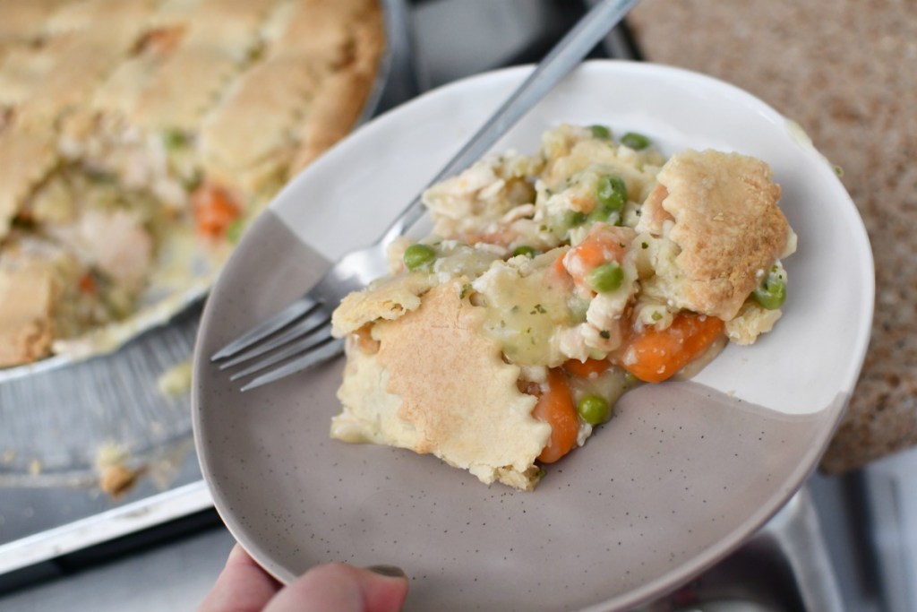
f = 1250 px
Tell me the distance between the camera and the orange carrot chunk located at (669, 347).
349 mm

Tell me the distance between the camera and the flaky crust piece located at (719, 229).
347 mm

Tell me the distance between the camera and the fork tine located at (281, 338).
398 mm

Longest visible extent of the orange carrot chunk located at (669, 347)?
30 mm

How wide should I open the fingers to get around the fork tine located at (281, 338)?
4 mm

